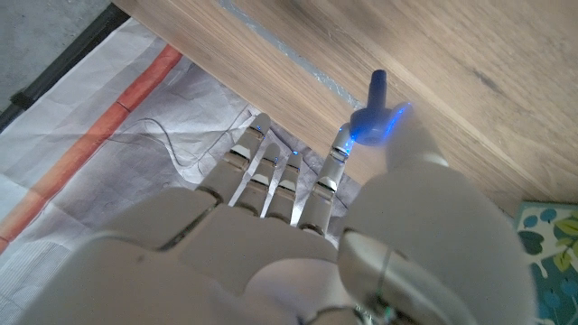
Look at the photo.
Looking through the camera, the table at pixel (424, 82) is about 7.4 inches away.
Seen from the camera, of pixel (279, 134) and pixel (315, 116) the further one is pixel (279, 134).
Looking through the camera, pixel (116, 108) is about 17.1 inches away.
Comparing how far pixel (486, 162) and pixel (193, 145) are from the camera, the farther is pixel (193, 145).
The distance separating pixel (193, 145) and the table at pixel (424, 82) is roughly 17.5 inches.
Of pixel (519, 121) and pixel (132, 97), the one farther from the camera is pixel (132, 97).
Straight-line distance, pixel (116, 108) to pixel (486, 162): 25.3 inches.
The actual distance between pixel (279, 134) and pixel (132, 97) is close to 13.1 inches.
